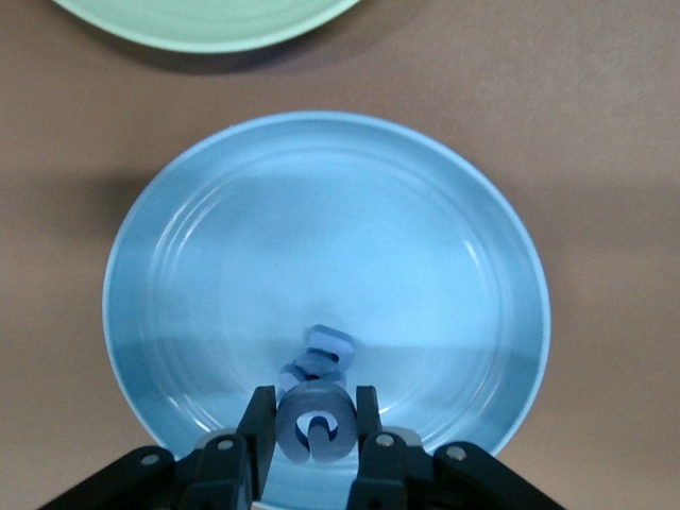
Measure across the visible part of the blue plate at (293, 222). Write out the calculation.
Actual span ≈ 18.8 cm
Opposite edges: (105, 285), (544, 281)
Span in pixels = √((544 - 105)² + (285 - 281)²) = 439 px
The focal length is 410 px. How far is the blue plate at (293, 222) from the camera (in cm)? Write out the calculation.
Distance = focal length · actual span / span in pixels = 410 · 18.8 / 439 = 17.6 cm
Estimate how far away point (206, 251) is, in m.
0.191
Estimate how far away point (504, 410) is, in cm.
19.0
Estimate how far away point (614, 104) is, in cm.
17.2
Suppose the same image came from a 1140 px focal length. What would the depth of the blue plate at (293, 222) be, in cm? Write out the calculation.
Distance = focal length · actual span / span in pixels = 1140 · 18.8 / 439 = 48.8 cm
